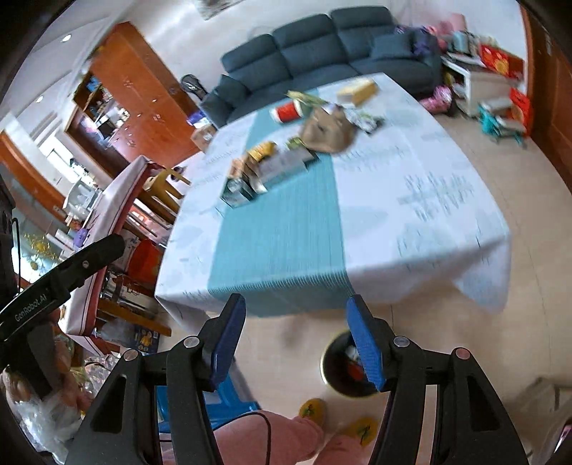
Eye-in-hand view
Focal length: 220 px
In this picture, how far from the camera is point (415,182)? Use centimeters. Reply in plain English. Along the camera's viewing axis, point (415,182) is 33.4 centimeters out.
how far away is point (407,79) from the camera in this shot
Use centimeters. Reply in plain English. The distance from the camera to point (407,79) is 132.9 centimeters.
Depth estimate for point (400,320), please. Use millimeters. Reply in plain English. The z-distance from the camera to point (400,320) is 844 millimeters.
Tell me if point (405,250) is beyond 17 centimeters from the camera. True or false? true
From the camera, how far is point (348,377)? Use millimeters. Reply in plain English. Point (348,377) sits 775 millimeters from the camera.
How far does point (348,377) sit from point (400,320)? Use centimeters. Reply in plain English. The 3D distance between point (400,320) and point (348,377) comes to 33.2 centimeters.
